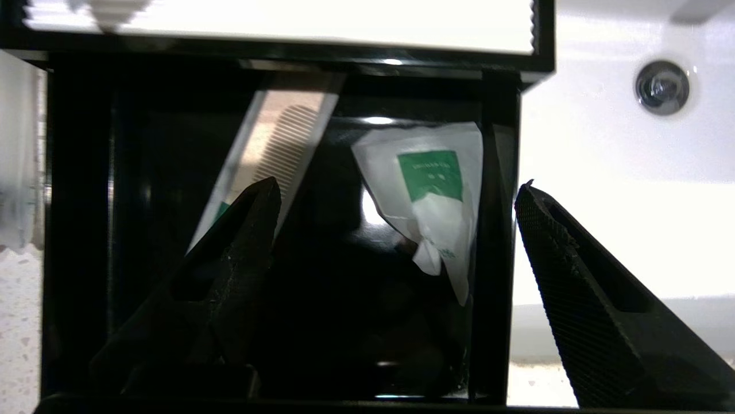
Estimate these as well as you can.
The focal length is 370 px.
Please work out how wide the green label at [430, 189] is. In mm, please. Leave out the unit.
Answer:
21
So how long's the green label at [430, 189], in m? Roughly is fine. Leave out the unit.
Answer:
0.03
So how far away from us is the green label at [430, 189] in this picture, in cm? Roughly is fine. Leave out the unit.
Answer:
18
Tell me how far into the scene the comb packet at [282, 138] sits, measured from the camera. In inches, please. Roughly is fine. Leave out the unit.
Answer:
8
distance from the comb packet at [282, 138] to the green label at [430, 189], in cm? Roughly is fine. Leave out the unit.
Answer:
8
